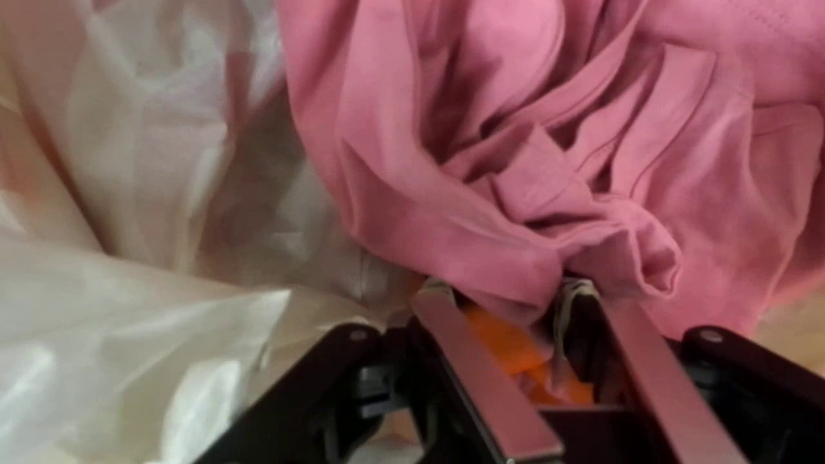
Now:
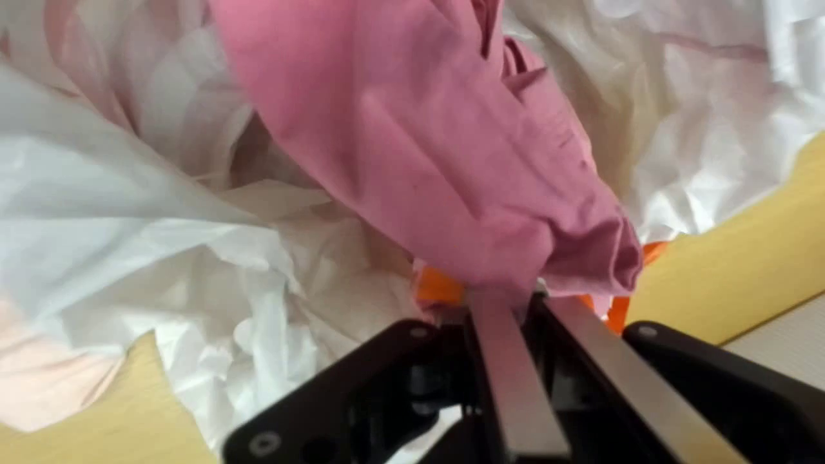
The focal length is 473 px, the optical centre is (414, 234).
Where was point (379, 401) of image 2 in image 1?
on the gripper
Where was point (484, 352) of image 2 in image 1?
on the gripper
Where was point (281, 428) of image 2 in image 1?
on the gripper
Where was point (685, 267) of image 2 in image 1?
out of view
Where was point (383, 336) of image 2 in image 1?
on the gripper
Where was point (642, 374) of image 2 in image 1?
on the gripper
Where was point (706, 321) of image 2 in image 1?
out of view
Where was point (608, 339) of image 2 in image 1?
on the gripper
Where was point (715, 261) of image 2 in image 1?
out of view
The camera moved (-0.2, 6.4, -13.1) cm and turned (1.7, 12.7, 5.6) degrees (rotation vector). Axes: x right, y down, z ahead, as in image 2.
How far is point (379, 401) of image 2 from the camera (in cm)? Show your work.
In image 1: it moves with the camera, so can't triangulate
Depth ≈ 10.3 cm
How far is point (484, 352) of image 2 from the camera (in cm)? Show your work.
In image 1: it moves with the camera, so can't triangulate
Depth ≈ 10.3 cm
